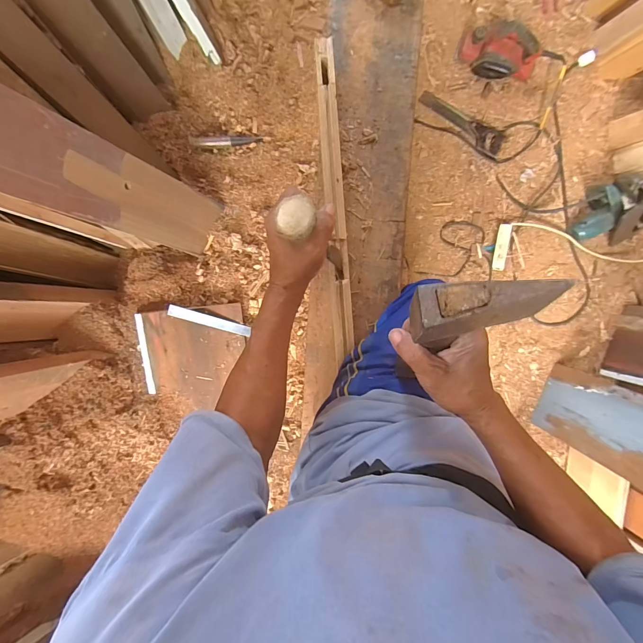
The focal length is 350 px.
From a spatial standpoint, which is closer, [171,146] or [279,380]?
[279,380]

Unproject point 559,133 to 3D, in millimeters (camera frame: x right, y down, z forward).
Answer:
(838, -661, 1215)

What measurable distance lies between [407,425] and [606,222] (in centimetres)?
116.7

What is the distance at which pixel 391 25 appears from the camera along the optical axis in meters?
0.652

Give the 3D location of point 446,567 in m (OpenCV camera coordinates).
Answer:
(0.088, 0.172, 0.242)

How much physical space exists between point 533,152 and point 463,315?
4.279ft

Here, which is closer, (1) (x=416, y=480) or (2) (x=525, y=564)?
(2) (x=525, y=564)

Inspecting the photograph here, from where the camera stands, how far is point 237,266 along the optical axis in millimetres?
983

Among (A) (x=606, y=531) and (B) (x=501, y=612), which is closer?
(B) (x=501, y=612)

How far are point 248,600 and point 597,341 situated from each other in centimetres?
150.2

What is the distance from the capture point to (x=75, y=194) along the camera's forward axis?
66.1 cm

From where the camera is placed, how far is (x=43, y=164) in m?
0.606

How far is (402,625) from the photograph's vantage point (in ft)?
0.652

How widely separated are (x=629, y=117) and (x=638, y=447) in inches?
41.86

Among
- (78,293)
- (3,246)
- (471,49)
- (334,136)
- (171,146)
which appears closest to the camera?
(334,136)

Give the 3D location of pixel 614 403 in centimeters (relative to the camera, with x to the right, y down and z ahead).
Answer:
(90.9, 25.4, 107.2)

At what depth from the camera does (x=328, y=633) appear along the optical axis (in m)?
0.190

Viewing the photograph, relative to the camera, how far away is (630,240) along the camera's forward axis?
1.249m

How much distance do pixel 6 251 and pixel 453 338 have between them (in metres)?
0.897

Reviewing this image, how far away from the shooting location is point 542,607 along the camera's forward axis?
229mm

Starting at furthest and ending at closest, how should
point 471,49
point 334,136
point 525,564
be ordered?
1. point 471,49
2. point 334,136
3. point 525,564

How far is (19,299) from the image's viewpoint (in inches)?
27.70

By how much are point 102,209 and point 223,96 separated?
590 millimetres
